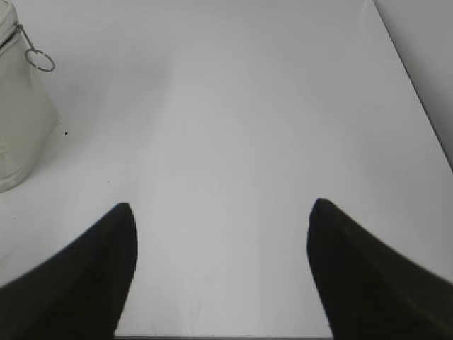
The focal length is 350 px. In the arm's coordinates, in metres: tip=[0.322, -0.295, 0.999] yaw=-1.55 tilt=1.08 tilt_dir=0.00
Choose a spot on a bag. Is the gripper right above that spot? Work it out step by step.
Bag: pixel (21, 127)
Spot straight below the gripper: below the image
Error right in the image ≈ -0.185 m
Error up in the image ≈ 0.178 m
Image right, in the arm's axes = (cos(yaw), sin(yaw)) = (cos(-1.55), sin(-1.55)) = (0.021, -1.000)
Image up, in the arm's axes = (-sin(yaw), cos(yaw)) = (1.000, 0.021)
Move = error right × image right + error up × image up = -0.185 × (0.021, -1.000) + 0.178 × (1.000, 0.021) = (0.174, 0.189) m
Goal = tip + move = (0.322, -0.295) + (0.174, 0.189) = (0.496, -0.106) m
Distance to move = √(0.174² + 0.189²) = 0.257 m
Lined up (within 0.02 m)? 0.257 ≥ 0.02, so no
